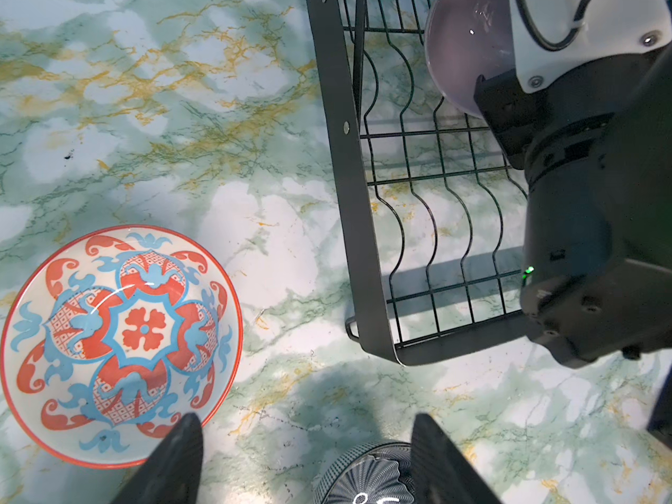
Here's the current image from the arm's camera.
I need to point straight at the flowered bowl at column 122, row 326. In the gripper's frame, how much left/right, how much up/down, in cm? Left: 12.1 centimeters / down: 7.5 centimeters.
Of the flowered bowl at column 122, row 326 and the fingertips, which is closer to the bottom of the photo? The fingertips.
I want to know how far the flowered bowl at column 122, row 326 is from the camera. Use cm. About 24.3 centimeters.
